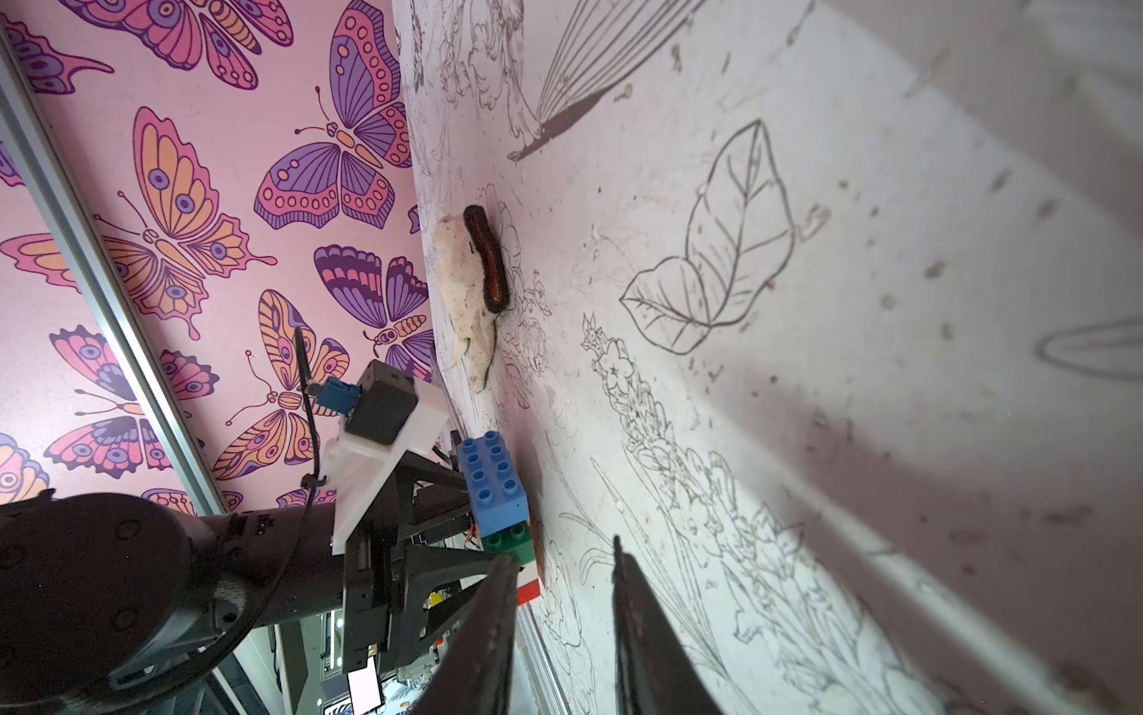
- Would a finger opening of 1.7 inches be wide enough for the blue brick @ (497, 495)? (Y/N)
- Y
- Please state how far the green brick @ (509, 540) has to travel left/right, up/down and forward/back, in directions relative to the camera, to get to the blue brick @ (497, 495).
- left: 0.2 inches, up: 1.3 inches, back: 0.7 inches
